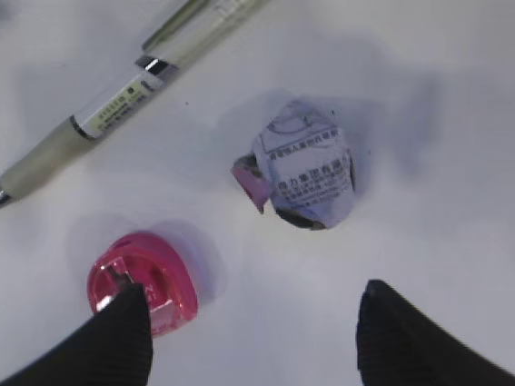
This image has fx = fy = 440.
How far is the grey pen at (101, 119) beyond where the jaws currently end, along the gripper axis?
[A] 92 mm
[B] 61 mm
B
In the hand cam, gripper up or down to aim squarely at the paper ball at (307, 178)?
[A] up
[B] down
A
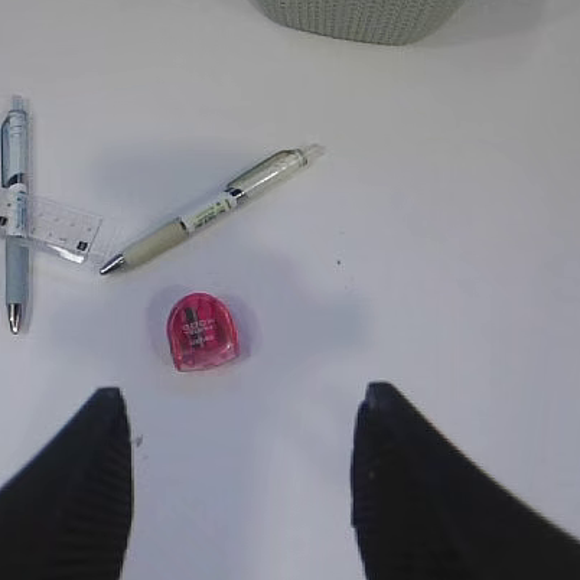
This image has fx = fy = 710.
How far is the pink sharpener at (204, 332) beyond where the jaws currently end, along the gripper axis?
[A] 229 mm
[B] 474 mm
A
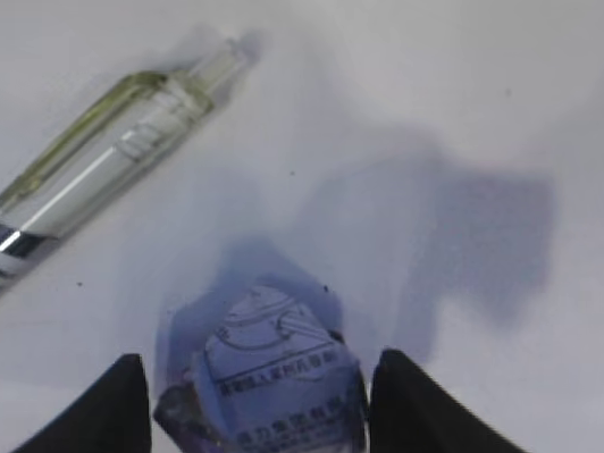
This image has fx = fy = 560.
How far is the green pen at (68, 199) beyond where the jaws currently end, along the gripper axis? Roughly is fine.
7 mm
